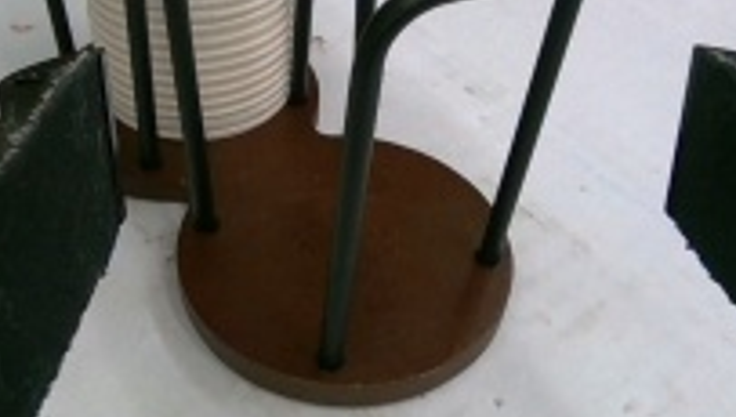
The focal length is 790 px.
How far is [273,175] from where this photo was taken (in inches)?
10.92

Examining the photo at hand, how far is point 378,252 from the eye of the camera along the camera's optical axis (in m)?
0.26

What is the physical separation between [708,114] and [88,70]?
0.08 meters

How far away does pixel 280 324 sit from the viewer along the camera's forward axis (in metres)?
0.23

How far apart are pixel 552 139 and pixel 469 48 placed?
70 mm

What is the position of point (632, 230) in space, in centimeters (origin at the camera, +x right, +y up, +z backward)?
(9.4, -0.7, -28.7)

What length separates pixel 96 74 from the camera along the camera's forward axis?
0.333ft

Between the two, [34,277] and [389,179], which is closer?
[34,277]

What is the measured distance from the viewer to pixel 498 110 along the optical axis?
0.33 m

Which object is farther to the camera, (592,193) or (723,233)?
(592,193)

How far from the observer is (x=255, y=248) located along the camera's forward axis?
25.2 cm

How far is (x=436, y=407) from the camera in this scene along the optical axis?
230 mm

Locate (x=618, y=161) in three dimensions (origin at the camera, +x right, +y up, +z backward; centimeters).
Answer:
(9.8, 1.9, -31.4)

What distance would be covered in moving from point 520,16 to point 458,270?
0.18 m

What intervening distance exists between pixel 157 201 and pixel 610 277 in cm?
15.8

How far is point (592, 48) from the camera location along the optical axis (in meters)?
0.37

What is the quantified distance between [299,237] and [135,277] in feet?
0.18

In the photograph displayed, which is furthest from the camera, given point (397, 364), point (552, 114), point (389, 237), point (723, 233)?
point (552, 114)

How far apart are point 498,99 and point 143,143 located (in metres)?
0.15

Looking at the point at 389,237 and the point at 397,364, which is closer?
the point at 397,364

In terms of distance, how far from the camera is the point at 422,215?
26.9 centimetres

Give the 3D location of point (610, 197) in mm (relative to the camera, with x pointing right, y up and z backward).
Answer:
(90, 5, -299)

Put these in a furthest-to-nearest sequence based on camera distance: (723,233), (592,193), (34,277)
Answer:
(592,193) > (723,233) > (34,277)
